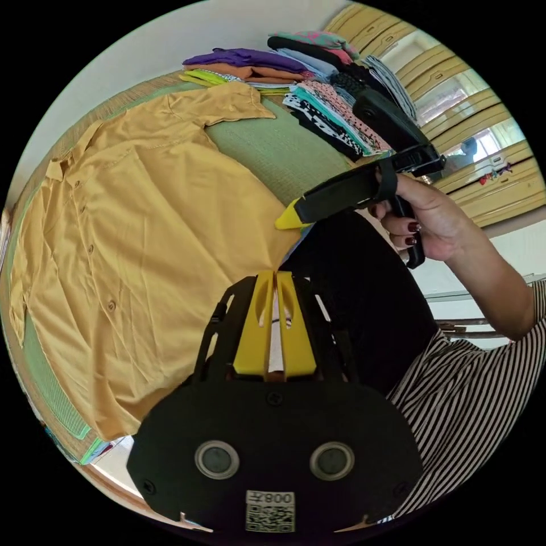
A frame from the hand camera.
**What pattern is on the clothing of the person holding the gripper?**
It has black and white stripes.

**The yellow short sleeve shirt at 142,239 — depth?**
19.0 cm

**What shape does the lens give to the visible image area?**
A circle, with black corners

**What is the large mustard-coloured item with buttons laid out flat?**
A short-sleeved shirt

